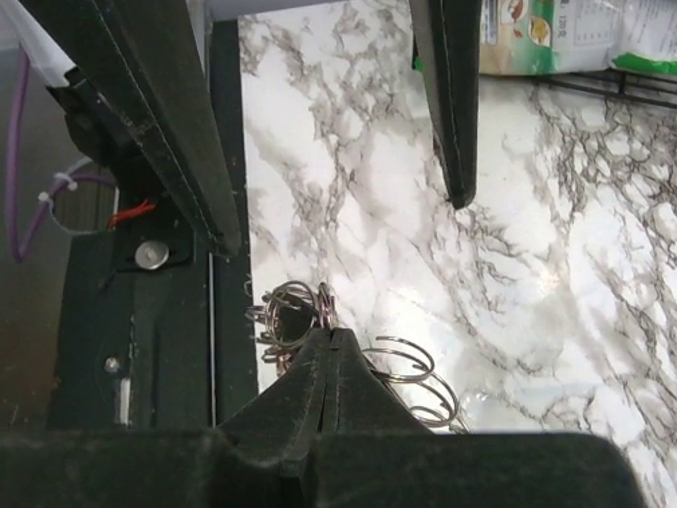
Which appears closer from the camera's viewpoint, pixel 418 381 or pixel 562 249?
pixel 418 381

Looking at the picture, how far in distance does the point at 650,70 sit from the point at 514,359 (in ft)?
0.972

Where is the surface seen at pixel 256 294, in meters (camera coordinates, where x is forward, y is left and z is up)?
(0.447, 0.069, -0.034)

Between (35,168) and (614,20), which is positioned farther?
(35,168)

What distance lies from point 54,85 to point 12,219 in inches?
6.94

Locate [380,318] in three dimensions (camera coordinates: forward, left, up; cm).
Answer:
(42.5, -3.4, -5.2)

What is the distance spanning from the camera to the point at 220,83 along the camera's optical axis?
0.598 m

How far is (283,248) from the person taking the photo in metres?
0.470

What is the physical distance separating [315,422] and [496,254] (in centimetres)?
39.0

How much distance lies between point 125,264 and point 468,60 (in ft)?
1.412

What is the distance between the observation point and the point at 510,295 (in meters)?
0.426

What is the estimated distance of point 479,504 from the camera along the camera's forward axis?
30 millimetres

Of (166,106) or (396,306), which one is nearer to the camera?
(166,106)

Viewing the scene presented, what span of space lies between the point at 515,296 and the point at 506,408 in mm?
94

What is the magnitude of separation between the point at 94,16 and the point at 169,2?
3.3 centimetres

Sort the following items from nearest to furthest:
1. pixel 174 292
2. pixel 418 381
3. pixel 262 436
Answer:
1. pixel 262 436
2. pixel 418 381
3. pixel 174 292

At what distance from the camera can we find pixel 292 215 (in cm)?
48.8

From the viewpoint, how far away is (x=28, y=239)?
48.8cm

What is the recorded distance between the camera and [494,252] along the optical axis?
0.449 metres

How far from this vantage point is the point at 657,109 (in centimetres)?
52.1

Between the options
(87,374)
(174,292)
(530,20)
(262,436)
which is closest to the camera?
(262,436)

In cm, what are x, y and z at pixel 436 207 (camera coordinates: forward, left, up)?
(47.9, -8.9, 4.2)

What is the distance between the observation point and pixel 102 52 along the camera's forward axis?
9.6 cm
